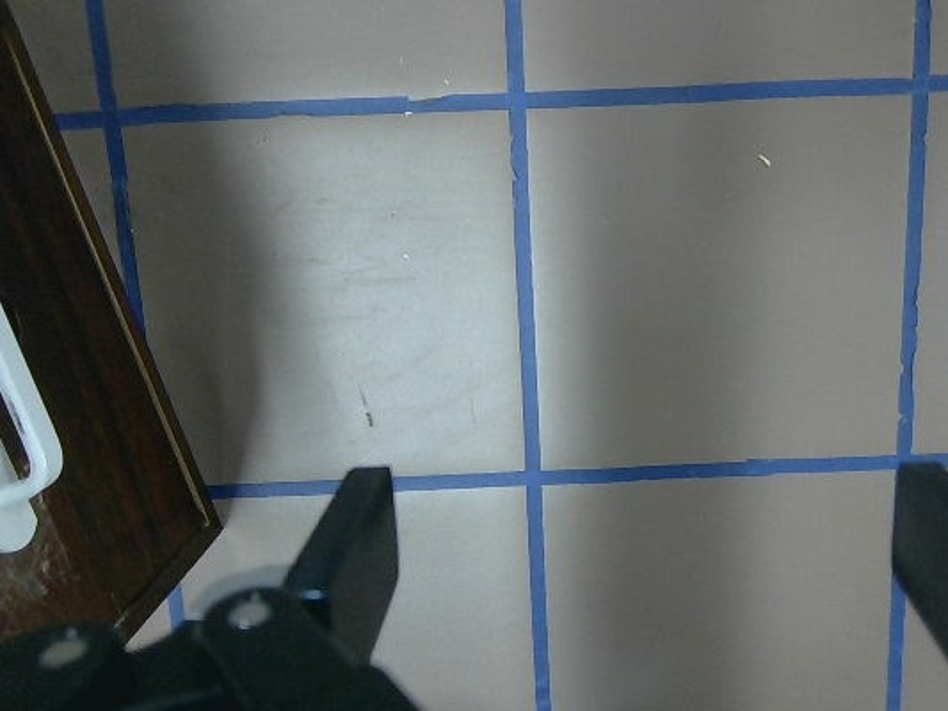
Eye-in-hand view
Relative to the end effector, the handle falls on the left.
